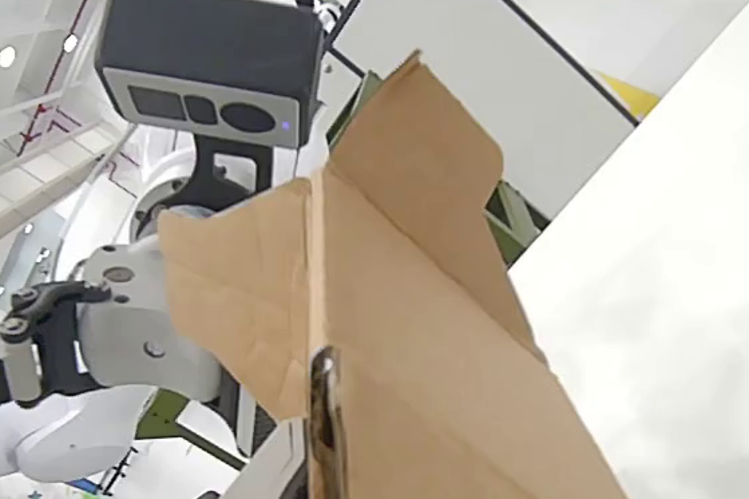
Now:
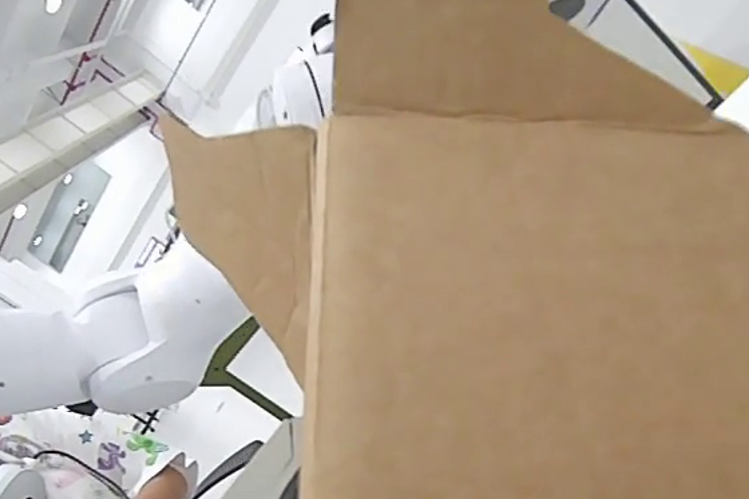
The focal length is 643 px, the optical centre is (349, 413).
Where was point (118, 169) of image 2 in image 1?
[78, 216]
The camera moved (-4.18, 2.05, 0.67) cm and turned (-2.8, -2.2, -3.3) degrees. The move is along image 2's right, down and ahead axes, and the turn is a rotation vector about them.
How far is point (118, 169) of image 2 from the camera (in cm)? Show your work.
Same point in image 1: (78, 216)
Lens distortion: small
Corrected for the turn = (78, 216) rotated by (2.8, 2.2, 3.3) degrees = (115, 170)
Shift in x = 115 - 118 = -3 px, too small to triangulate
Estimated depth ≈ 605.3 cm
